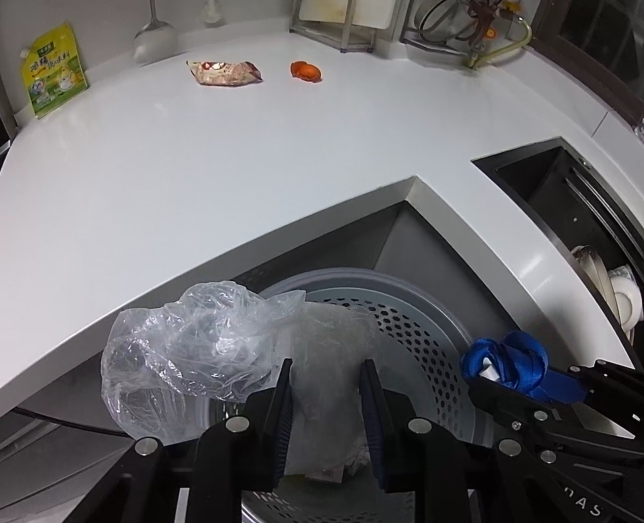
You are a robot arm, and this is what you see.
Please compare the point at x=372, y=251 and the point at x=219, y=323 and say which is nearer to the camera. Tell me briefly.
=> The closer one is the point at x=219, y=323.
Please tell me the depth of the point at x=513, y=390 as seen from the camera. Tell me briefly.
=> About 12.1 cm.
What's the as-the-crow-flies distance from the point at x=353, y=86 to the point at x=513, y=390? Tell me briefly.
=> 42.3 cm
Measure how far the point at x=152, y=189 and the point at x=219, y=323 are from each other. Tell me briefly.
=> Close to 18.6 cm.
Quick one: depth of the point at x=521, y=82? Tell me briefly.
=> Estimated at 54.4 cm.
